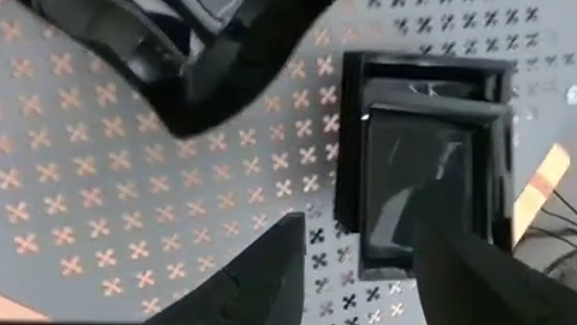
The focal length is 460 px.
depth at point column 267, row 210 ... 176 mm
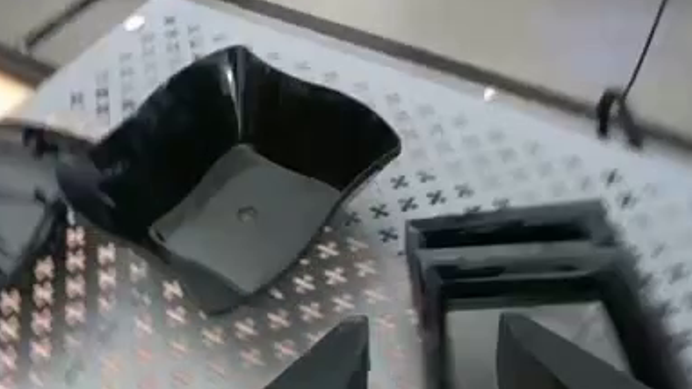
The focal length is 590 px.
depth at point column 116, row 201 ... 207 mm
